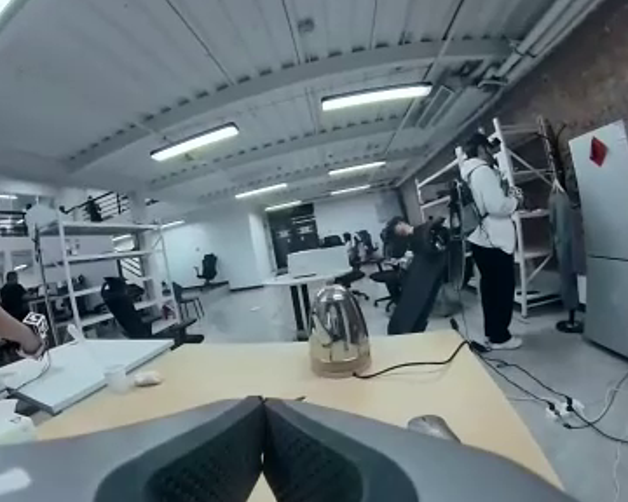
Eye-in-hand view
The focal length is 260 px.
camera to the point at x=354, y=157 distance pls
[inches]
193.8 in
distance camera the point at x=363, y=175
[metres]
5.025 m
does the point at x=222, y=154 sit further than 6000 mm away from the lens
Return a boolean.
False
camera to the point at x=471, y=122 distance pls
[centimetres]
353.5 cm
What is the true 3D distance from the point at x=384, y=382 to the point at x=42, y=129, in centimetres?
366.4 cm
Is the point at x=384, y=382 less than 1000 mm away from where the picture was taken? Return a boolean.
True
